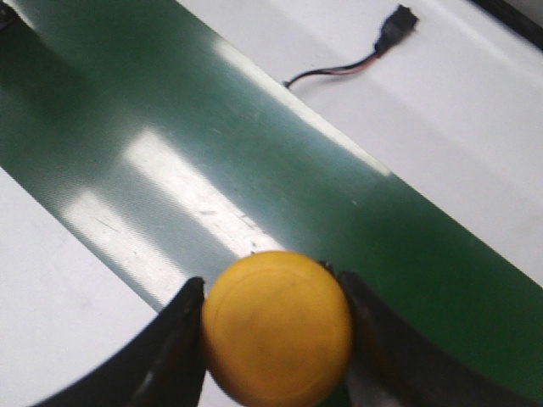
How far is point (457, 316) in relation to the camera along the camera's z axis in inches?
8.86

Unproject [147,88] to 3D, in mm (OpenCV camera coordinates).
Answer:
(-75, -65, 258)

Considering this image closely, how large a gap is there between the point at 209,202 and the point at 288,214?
0.152ft

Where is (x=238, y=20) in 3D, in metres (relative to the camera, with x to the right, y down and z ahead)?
(-0.024, -0.141, 0.342)

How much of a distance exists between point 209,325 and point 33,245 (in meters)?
0.271

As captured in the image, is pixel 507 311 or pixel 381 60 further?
pixel 381 60

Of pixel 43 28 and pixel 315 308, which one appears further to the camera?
pixel 43 28

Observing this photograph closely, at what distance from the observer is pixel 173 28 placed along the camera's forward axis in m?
0.264

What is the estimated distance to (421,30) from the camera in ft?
1.102

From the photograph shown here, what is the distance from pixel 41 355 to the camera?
296mm

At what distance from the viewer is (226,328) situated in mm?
92

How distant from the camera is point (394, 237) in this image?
0.766 feet

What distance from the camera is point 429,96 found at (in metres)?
0.325

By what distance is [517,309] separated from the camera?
0.739 feet

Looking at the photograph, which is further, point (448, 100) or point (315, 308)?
point (448, 100)

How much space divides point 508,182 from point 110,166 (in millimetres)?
277

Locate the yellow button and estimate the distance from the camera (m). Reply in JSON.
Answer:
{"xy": [277, 337], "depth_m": 0.090}

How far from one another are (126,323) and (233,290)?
0.235 metres
